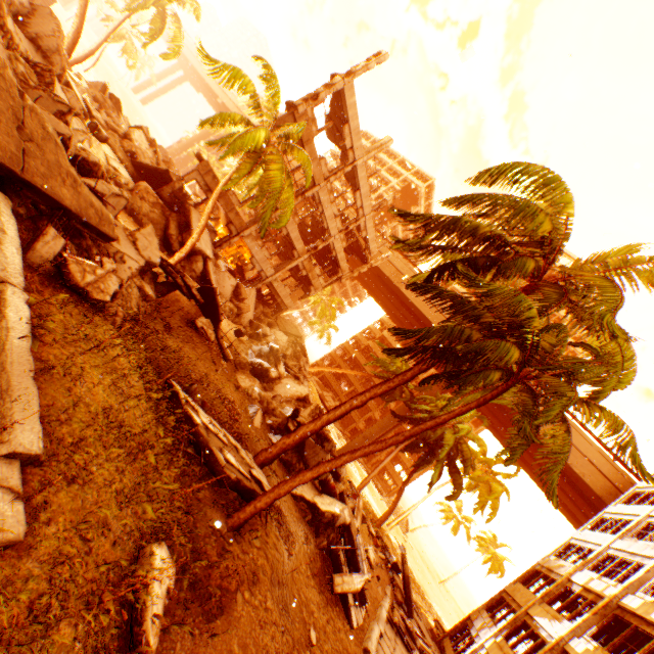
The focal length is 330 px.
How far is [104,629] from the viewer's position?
3.21 m

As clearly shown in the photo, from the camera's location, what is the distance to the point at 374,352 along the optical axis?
5472 cm

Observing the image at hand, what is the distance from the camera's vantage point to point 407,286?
7.67m

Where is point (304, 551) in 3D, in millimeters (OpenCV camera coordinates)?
(-697, 6795, 9906)

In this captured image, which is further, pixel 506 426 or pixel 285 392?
pixel 506 426

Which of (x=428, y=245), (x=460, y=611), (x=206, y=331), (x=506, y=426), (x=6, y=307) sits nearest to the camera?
(x=6, y=307)

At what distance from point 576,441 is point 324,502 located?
26791 mm

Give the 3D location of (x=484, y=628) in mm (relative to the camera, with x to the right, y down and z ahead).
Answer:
(9370, 17920, 19406)

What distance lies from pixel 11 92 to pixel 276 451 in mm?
9828

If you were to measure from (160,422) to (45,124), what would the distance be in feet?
21.0

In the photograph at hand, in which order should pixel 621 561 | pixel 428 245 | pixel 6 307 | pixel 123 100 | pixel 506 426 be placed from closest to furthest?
pixel 6 307
pixel 428 245
pixel 621 561
pixel 506 426
pixel 123 100

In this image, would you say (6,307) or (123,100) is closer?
(6,307)

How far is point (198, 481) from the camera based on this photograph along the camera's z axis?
6586 millimetres

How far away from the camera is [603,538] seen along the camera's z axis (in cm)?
1991

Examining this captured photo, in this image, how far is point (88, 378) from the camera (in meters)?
5.03

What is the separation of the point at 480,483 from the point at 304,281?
27784 millimetres

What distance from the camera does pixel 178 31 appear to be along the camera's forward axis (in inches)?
938

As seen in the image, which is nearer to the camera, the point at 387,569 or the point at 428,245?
the point at 428,245

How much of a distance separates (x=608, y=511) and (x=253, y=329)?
27905 mm

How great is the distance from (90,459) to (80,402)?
106 centimetres

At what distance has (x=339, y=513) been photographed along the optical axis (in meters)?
12.0

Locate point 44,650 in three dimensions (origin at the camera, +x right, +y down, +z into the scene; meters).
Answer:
(-2.30, 2.64, 2.67)

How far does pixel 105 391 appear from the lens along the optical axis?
17.0ft
